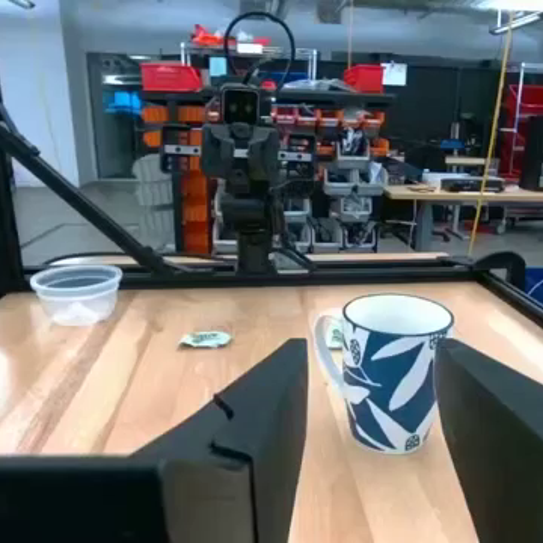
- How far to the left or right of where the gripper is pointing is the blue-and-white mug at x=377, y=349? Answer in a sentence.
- Laterally, the blue-and-white mug at x=377, y=349 lies away from the gripper tips by 2.7 centimetres to the right.
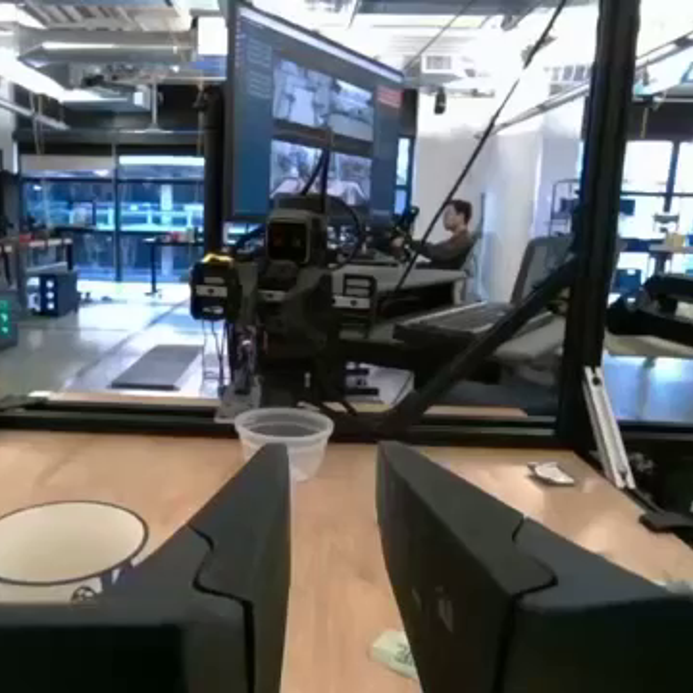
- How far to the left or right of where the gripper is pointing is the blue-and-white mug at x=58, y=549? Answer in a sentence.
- Laterally, the blue-and-white mug at x=58, y=549 lies away from the gripper tips by 12.7 centimetres to the left.
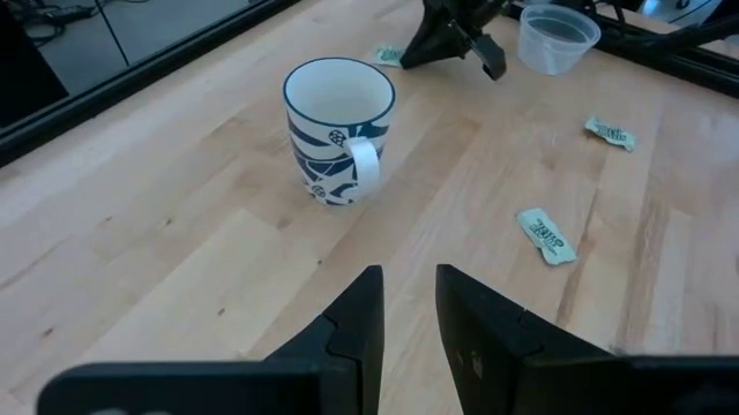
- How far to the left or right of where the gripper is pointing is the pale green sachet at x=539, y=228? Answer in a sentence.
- Laterally, the pale green sachet at x=539, y=228 lies away from the gripper tips by 15.1 centimetres to the right.
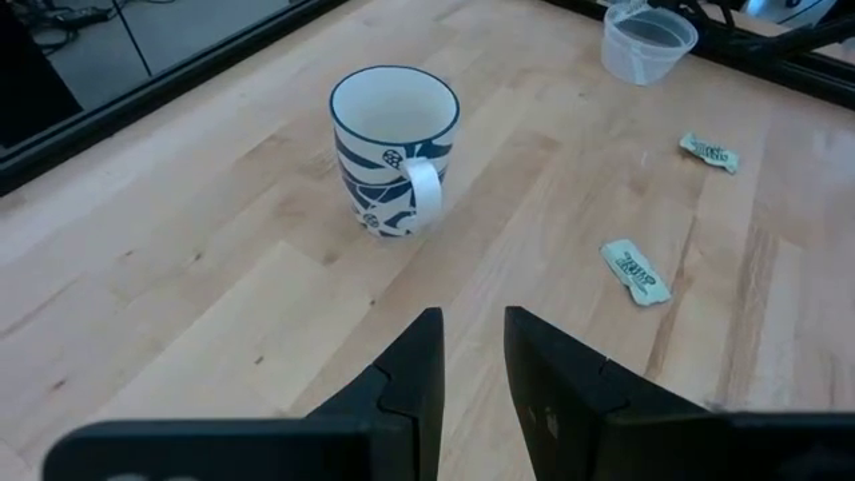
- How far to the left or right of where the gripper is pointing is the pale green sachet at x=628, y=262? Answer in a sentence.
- Laterally, the pale green sachet at x=628, y=262 lies away from the gripper tips by 15.4 centimetres to the right.
